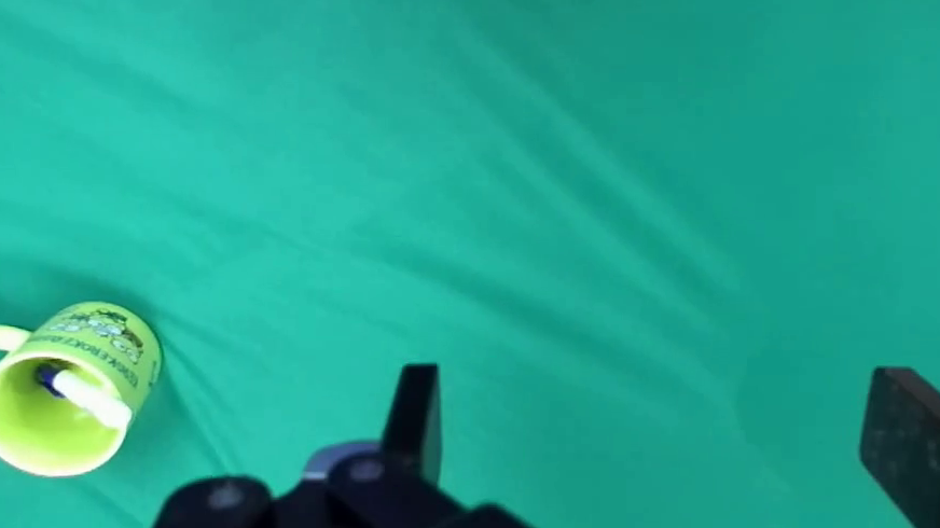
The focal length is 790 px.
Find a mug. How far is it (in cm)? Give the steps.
Location: (96, 344)
Edge pixels: (41, 327), (74, 474)
Size in the image = √((74 - 41)² + (474 - 327)²) = 151 px
Physical size ≈ 9.7 cm
Depth = focal length · physical size / size in the image = 790 · 9.7 / 151 = 50.7 cm
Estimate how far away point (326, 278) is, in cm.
58.9
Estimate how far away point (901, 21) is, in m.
0.595
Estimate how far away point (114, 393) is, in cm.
49.5
